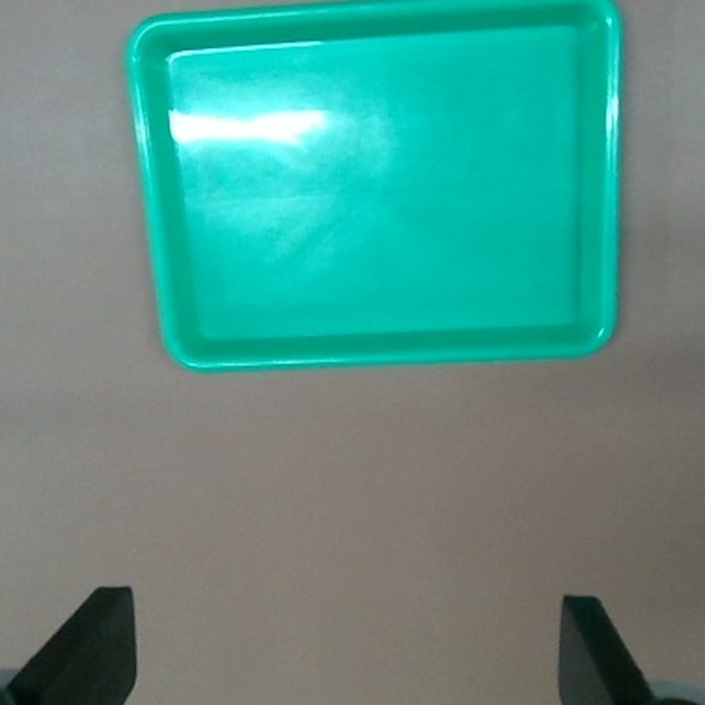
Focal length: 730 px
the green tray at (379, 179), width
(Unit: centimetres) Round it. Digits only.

34

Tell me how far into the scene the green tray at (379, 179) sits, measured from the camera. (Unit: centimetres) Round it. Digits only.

53

